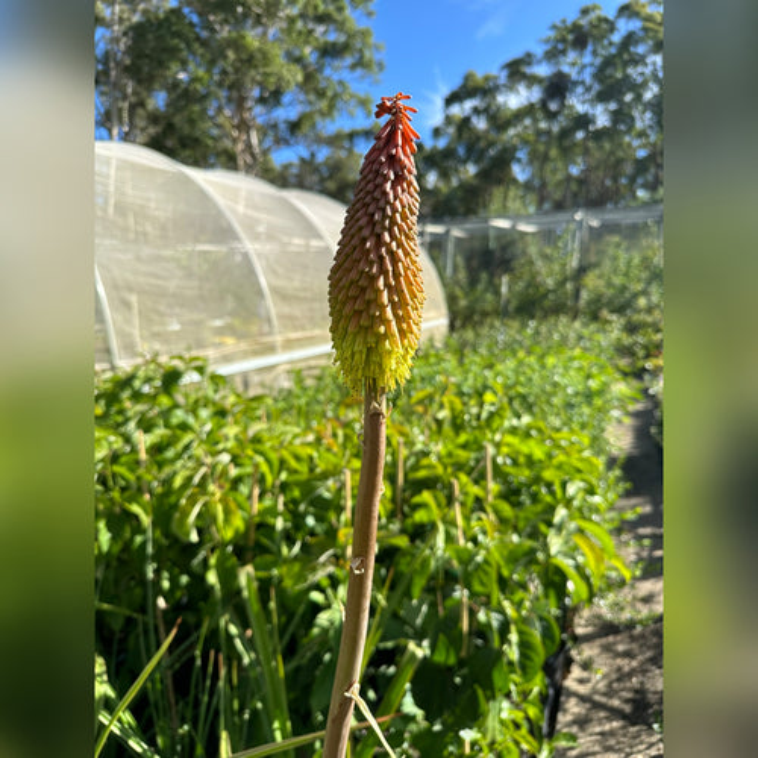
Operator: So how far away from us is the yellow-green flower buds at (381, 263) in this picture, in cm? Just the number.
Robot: 63.7
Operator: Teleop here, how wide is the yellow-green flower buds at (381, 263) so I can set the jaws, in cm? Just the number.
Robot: 5.4
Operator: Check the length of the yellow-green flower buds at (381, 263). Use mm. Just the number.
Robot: 190
